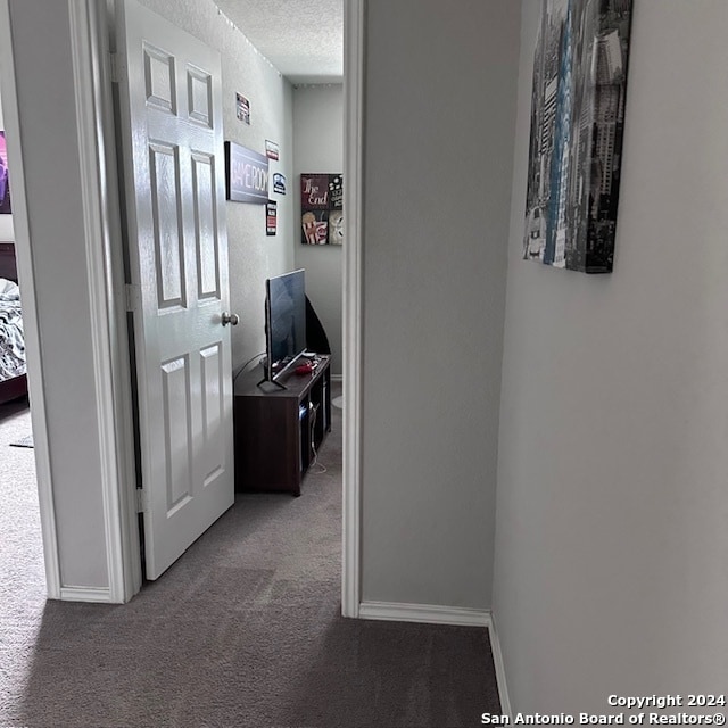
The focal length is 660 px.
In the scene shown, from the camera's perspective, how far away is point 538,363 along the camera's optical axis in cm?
150

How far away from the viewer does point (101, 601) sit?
95.0 inches

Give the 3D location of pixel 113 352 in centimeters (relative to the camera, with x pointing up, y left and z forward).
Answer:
(4, 86, 228)

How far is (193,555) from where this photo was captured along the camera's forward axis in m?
2.77

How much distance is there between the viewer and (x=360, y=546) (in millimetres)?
2287

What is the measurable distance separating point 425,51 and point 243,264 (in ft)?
7.15

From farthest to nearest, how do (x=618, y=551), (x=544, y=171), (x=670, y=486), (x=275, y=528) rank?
(x=275, y=528)
(x=544, y=171)
(x=618, y=551)
(x=670, y=486)

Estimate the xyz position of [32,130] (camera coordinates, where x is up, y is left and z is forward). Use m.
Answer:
(0.76, 1.08, 2.16)

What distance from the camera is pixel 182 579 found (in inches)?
101

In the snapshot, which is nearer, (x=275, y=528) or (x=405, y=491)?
(x=405, y=491)

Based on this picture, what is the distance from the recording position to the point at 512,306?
1985 millimetres

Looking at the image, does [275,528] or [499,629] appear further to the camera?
[275,528]

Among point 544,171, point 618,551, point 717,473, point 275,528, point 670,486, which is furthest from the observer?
point 275,528

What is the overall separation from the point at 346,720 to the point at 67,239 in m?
1.73

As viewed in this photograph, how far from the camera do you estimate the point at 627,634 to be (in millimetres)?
843

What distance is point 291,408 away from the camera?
3.33 m

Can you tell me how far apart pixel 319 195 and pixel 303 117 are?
63 cm

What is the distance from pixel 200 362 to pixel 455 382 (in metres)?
1.22

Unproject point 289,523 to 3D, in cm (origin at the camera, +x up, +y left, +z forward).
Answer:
(-75, 35, 310)

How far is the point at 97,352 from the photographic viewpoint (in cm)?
227

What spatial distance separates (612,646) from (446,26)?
1.75 meters

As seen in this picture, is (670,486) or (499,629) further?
(499,629)

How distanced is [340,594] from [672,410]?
1.98 metres
